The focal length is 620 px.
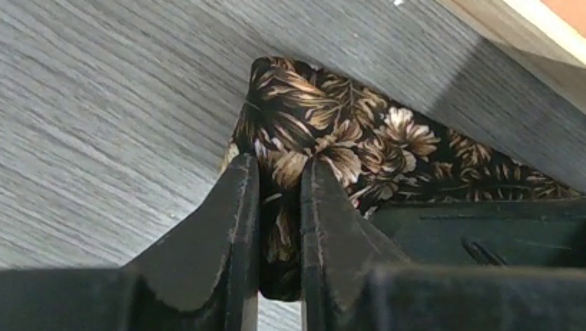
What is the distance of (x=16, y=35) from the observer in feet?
0.589

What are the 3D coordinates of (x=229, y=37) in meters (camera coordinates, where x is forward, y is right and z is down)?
(0.197, -0.020, -0.041)

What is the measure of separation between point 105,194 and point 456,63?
130 mm

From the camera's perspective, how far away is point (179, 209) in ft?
0.696

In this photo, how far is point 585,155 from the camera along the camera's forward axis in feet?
0.819

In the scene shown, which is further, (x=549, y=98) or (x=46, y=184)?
(x=549, y=98)

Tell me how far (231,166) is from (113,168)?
0.075 metres

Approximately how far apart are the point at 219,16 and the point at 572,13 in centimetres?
11.4

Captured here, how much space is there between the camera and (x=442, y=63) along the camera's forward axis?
0.220 meters

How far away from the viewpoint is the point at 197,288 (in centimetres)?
7.6

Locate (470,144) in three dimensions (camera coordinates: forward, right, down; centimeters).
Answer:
(22.3, 6.3, -0.8)

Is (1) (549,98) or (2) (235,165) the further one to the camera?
(1) (549,98)

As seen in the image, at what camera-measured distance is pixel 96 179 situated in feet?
0.660

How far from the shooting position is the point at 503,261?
182mm

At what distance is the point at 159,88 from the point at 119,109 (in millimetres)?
14

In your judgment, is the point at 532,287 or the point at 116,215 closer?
the point at 532,287

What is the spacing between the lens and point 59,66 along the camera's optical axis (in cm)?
18.6

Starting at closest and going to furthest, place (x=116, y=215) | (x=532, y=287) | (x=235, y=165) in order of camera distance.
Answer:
(x=532, y=287), (x=235, y=165), (x=116, y=215)

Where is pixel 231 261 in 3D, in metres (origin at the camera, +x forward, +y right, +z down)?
(0.090, -0.009, 0.013)

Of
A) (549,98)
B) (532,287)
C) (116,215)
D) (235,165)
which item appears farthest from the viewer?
(549,98)

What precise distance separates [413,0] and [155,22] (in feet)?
0.287

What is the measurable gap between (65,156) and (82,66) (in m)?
0.030

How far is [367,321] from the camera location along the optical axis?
4.2 cm
